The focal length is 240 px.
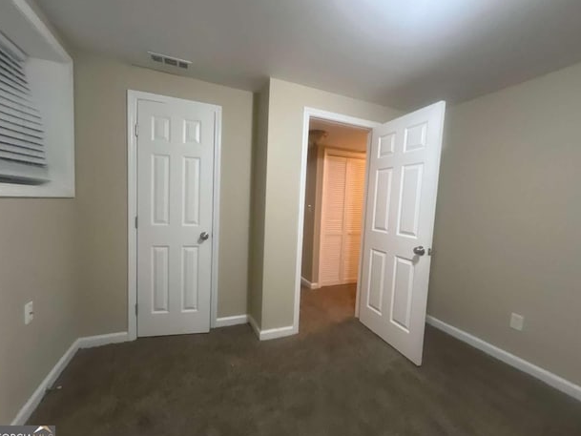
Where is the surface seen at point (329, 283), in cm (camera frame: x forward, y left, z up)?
(369, -60, -101)

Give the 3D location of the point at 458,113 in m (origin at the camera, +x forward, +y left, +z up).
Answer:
(2.39, -1.66, 1.03)

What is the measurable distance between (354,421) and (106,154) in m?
2.48

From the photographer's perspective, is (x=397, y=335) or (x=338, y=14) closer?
(x=338, y=14)

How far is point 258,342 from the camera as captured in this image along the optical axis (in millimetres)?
2094

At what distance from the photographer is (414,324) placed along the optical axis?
186 centimetres

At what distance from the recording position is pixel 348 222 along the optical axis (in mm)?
3727

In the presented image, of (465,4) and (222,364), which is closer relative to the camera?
(465,4)

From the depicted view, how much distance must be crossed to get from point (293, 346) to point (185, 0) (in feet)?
7.99

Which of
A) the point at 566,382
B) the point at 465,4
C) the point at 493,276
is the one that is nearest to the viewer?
the point at 465,4

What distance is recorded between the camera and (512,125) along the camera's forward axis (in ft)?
6.53

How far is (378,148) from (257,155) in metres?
1.17

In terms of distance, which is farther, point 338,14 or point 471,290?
point 471,290

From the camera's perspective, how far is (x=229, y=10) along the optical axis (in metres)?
1.31

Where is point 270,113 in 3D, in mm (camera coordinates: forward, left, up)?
(2027, 168, 875)

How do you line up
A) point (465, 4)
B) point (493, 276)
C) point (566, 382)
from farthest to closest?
point (493, 276), point (566, 382), point (465, 4)

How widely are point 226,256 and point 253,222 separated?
40 cm

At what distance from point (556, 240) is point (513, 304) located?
0.59m

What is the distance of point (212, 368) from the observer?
1.75 m

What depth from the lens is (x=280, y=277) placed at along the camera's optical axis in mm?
2173

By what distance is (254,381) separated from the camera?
64.8 inches

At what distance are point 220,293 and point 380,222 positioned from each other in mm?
1650

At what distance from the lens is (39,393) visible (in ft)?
4.59
